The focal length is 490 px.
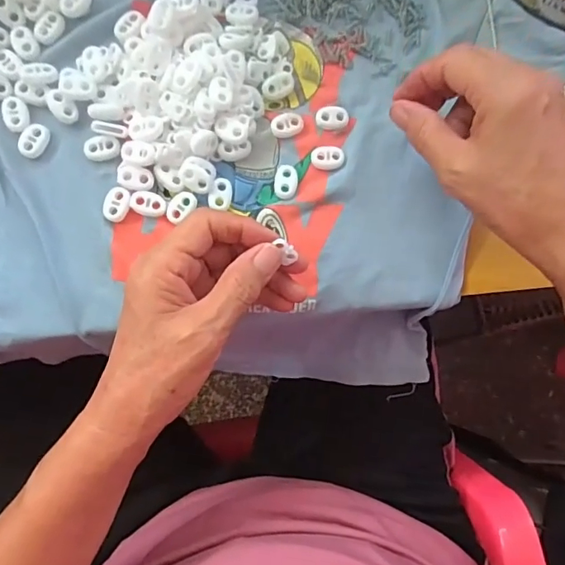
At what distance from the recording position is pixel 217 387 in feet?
2.743

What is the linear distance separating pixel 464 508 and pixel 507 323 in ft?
0.691

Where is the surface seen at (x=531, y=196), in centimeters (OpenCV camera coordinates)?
(12.5, -4.3, 24.4)

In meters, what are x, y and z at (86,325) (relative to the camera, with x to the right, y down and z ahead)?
(-0.124, 0.027, 0.305)

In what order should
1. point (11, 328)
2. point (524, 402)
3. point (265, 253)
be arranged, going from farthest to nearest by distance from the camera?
1. point (524, 402)
2. point (11, 328)
3. point (265, 253)

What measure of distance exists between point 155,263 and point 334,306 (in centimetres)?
12.8

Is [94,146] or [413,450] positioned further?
[413,450]

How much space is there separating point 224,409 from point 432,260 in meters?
0.591

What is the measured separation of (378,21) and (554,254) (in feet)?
0.684

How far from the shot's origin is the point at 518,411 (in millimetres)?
867

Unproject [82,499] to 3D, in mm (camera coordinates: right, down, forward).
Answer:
(-105, 113, 254)

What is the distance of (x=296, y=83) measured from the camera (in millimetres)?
332

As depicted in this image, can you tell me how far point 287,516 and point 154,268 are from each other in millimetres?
216

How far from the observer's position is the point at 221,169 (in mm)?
322

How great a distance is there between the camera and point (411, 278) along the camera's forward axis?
1.092 feet

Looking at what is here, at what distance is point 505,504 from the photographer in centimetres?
40.0

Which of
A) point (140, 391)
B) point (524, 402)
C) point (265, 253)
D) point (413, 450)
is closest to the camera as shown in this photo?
point (140, 391)

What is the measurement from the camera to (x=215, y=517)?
0.352 m

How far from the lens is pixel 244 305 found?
0.259 metres

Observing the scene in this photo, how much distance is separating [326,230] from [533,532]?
0.943 feet

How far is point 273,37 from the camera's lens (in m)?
0.329

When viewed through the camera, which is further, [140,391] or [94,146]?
[94,146]

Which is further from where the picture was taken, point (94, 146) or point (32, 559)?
point (94, 146)
